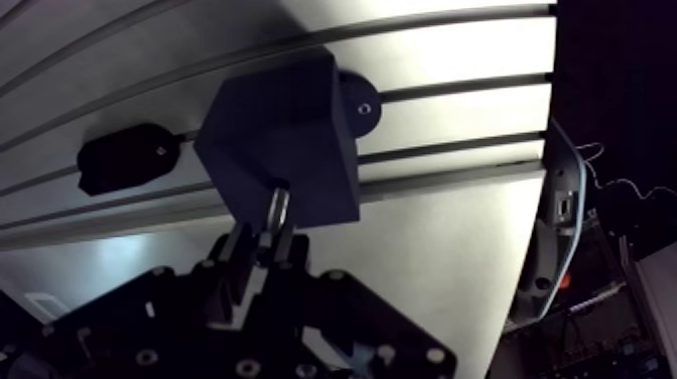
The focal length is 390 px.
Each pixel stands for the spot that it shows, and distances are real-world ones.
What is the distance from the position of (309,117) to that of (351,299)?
97 mm

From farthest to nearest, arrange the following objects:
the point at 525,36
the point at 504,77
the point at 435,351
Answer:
the point at 504,77
the point at 525,36
the point at 435,351

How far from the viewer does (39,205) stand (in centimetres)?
33.2

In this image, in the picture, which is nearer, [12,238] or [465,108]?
[465,108]

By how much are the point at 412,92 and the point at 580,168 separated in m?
0.159

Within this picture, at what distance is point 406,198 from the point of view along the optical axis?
29.2 cm

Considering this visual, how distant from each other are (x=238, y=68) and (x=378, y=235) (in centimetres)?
18.1

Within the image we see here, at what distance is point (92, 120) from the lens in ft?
0.846

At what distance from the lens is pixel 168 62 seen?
0.227 metres

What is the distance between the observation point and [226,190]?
21.1 cm

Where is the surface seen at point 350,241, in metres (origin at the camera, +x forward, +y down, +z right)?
(0.339, 0.036, 0.014)

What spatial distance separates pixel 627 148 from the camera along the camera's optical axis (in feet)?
4.476

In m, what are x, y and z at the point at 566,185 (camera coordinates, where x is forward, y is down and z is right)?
(0.280, -0.012, 0.193)

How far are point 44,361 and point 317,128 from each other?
0.492 ft

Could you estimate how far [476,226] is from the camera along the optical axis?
317 mm

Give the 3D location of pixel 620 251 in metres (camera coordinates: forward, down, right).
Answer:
(1.686, 0.283, 1.573)

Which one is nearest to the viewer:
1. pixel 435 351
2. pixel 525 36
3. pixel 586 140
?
pixel 435 351

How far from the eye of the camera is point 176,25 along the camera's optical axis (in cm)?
20.8

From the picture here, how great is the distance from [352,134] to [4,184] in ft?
1.257

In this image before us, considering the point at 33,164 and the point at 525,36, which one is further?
the point at 33,164

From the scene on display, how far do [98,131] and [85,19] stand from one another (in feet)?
0.321

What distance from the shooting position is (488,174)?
283 millimetres

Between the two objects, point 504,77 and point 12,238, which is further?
point 12,238
